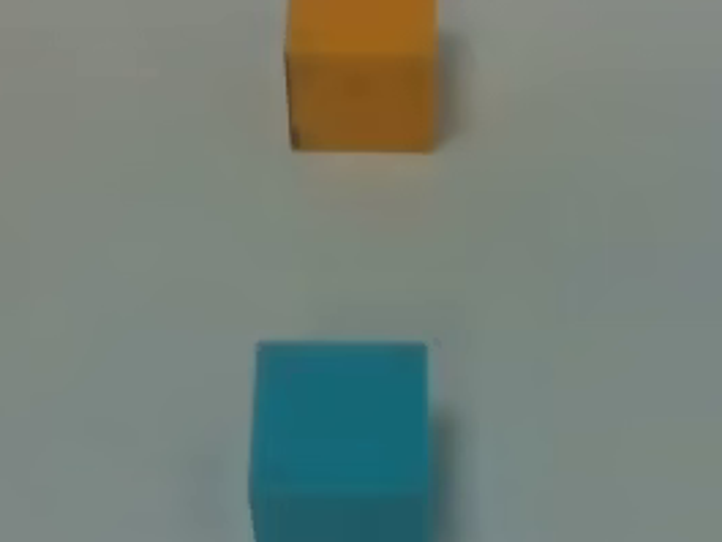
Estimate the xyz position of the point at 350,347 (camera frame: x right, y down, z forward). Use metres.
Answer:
(-0.003, 0.018, 0.390)

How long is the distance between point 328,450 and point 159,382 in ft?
0.261

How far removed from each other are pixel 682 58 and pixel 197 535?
22.0cm

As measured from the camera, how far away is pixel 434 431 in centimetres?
42.9

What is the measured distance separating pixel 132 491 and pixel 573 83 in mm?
191

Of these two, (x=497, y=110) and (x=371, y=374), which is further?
(x=497, y=110)

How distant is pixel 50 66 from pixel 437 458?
182mm

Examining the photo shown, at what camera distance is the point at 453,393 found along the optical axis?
1.432 ft

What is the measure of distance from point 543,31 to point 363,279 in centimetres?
11.5

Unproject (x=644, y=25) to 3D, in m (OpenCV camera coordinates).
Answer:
(0.089, -0.077, 0.525)

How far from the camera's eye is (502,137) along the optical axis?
49.5cm

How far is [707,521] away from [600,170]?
0.120 m

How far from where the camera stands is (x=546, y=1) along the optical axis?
53.3 cm

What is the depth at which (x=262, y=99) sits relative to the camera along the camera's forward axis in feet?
1.657

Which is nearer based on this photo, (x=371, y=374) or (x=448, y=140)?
(x=371, y=374)

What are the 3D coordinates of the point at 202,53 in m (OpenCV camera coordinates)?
(-0.049, -0.067, 0.517)

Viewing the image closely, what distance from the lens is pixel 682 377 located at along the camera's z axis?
17.32 inches

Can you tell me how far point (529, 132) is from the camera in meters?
0.497

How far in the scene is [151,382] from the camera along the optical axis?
1.437ft

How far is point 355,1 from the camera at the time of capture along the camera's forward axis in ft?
1.535
